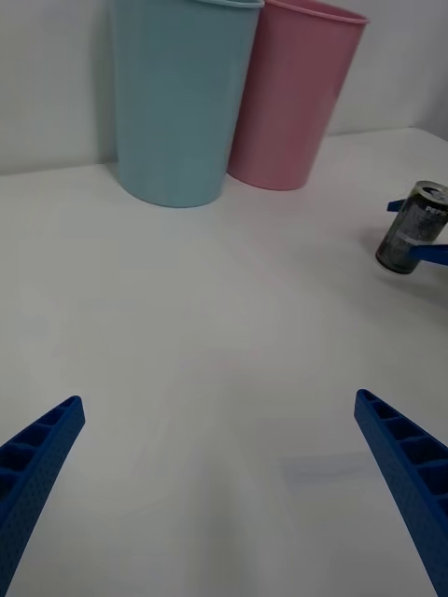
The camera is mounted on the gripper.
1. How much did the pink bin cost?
Can't tell from the photo.
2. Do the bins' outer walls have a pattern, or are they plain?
The visible outer walls are plain, with no pattern on them.
3. Figure out whether the spot at (x=334, y=47) or the spot at (x=396, y=430) is nearer the camera.
Looks like the spot at (x=396, y=430).
4. I need to know: is the light blue bin near (x=180, y=98) nearer the camera than the spot at (x=343, y=157) is? Answer yes or no.
Yes.
5. Would the spot at (x=277, y=242) be farther from the viewpoint than the spot at (x=157, y=92)? Answer yes or no.
Yes.
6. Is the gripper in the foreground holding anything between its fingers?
No, there is nothing between its two fingers.
